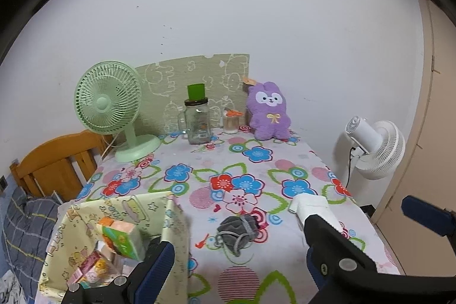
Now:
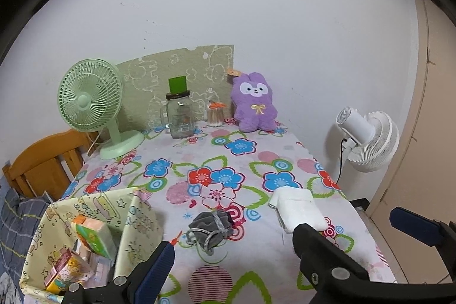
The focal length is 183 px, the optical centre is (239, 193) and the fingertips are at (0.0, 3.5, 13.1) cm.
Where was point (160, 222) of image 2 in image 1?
[187, 225]
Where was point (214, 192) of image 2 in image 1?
[237, 197]
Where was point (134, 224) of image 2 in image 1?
[171, 227]
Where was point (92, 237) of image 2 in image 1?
[122, 239]
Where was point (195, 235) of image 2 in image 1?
[223, 238]
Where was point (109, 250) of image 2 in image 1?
[138, 252]
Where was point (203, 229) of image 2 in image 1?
[232, 232]
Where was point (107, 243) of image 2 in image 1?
[137, 245]
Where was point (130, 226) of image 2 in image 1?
[169, 229]
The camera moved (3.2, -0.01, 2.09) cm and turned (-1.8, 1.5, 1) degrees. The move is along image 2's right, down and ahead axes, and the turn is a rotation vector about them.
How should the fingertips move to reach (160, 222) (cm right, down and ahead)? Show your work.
In image 1: (187, 225)
Lens distortion: too large to triangulate
Estimated depth ≈ 28.2 cm
Right of the camera ≈ -13.1 cm
Down from the camera ≈ 4.8 cm
From the fingertips = (right, down, depth) − fingertips = (-13.1, 4.8, 28.2) − (0.0, 3.5, 13.1) = (-13.1, 1.3, 15.1) cm
Is that point where the fingertips would close? no
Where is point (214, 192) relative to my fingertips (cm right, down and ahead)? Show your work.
In image 1: (237, 197)
Lens distortion: small
With the camera's turn undone = (237, 197) rotated by (1.8, -1.5, -1) degrees = (232, 191)
Parallax in x = 232 − 214 = 18 px
Pixels from centre = 232 − 239 = -7 px
Depth = (focal length × move right − pixels from centre × move ahead) ÷ parallax = (183 × 3.2 − (-7) × 2.09) ÷ 18 = (585.6 − (-14.63)) ÷ 18 = 600.23 ÷ 18 = 33.3 cm
Right of the camera = (x − centre x) × depth ÷ focal length = (214 − 239) × 33.3 ÷ 183 = -4.5 cm
Down from the camera = (y − centre y) × depth ÷ focal length = (192 − 193) × 33.3 ÷ 183 = -0.2 cm
From the fingertips = (right, down, depth) − fingertips = (-4.5, -0.2, 33.3) − (0.0, 3.5, 13.1) = (-4.5, -3.7, 20.2) cm
Is that point where the fingertips would close? no
